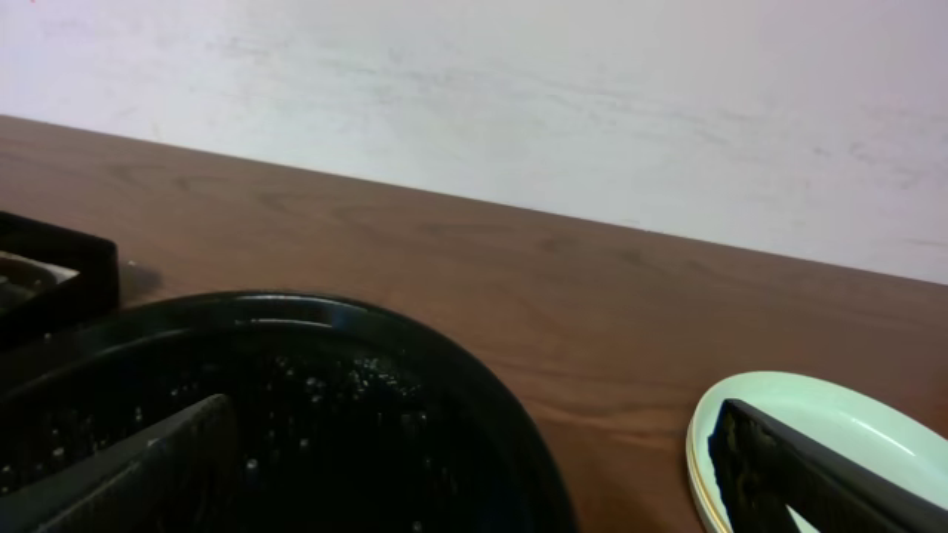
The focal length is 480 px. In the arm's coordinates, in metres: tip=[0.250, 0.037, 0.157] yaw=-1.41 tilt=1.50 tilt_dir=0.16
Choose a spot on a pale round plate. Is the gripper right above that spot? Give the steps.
Pale round plate: at (853, 424)
Where the gripper would land: below the image
Gap right in the image ≈ 0.264 m
Gap up in the image ≈ 0.161 m
Image right, in the arm's axes = (cos(yaw), sin(yaw)) = (cos(-1.41), sin(-1.41)) = (0.160, -0.987)
Image up, in the arm's axes = (-sin(yaw), cos(yaw)) = (0.987, 0.160)
Move = gap right · image right + gap up · image up = 0.264 · (0.160, -0.987) + 0.161 · (0.987, 0.160) = (0.201, -0.235) m
New position = tip + move = (0.250, 0.037) + (0.201, -0.235) = (0.451, -0.198) m
Length of the move = √(0.201² + (-0.235)²) = 0.309 m
Lined up (within 0.02 m)? 0.309 ≥ 0.02, so no
